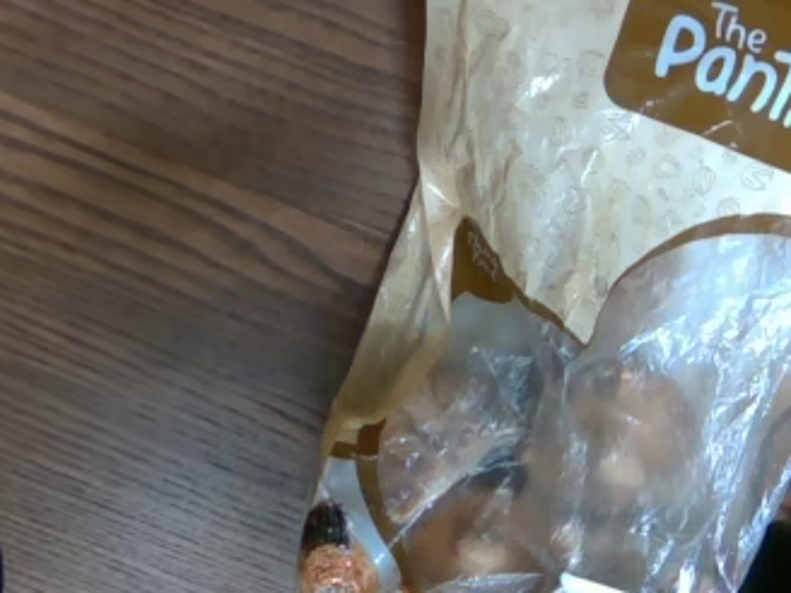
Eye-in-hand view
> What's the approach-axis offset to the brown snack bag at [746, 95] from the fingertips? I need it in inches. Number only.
3.5
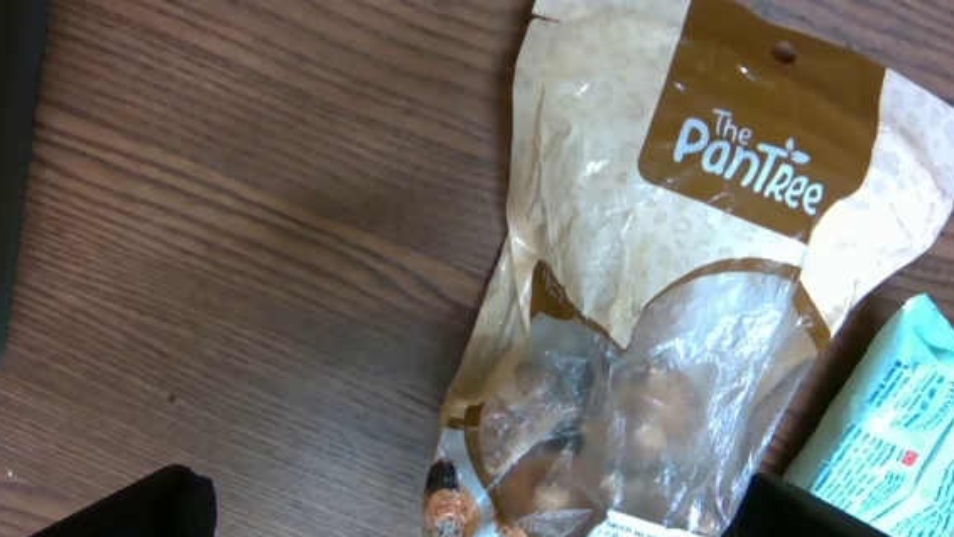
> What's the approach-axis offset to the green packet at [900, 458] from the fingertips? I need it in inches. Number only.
3.0
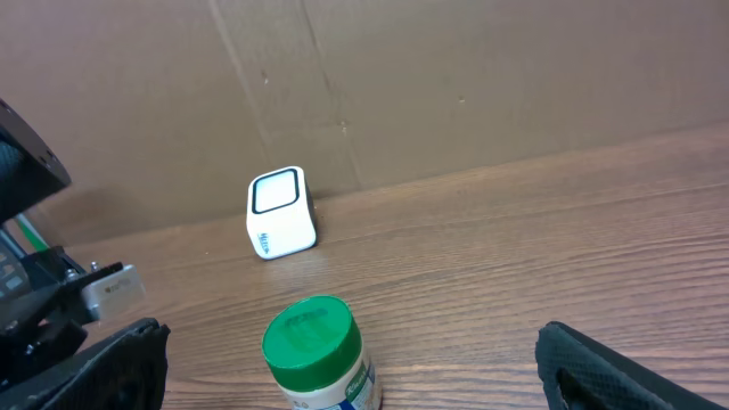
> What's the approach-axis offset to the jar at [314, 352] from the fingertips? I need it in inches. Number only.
4.0
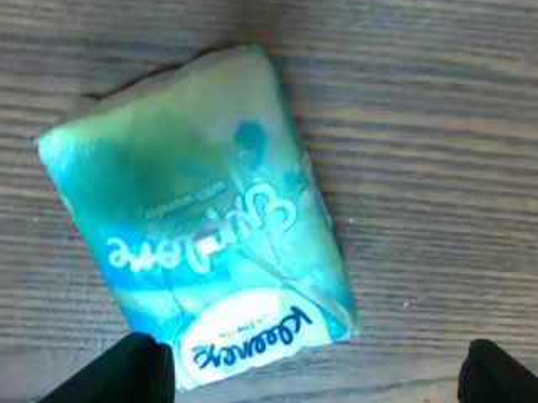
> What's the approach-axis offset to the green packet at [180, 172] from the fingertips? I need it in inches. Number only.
1.3
